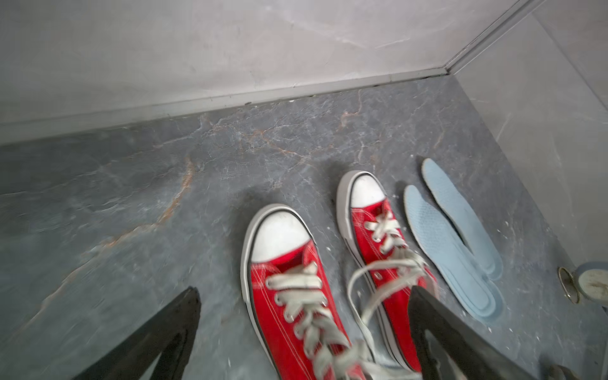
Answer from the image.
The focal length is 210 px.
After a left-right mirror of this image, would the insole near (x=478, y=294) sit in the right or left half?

left

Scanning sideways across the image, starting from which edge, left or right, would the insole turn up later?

left

